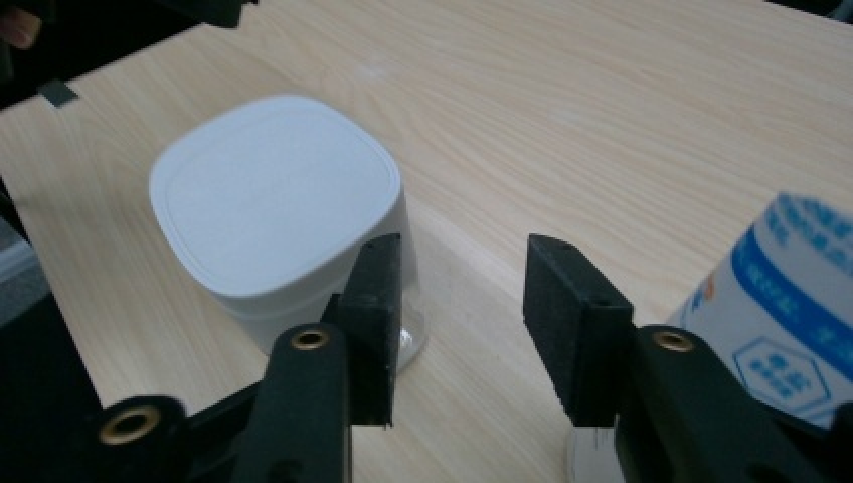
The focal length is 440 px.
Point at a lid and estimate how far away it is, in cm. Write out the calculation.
Pixel: (274, 186)
Edges: (175, 253), (361, 129)
Size in pixels = sqrt((361 - 175)^2 + (253 - 129)^2) = 224 px
Real size ≈ 7.2 cm
Distance from the camera = focal length * real size / size in pixels = 440 * 7.2 / 224 = 14.1 cm
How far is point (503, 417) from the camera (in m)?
0.204
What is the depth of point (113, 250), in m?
0.282
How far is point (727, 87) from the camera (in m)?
0.335
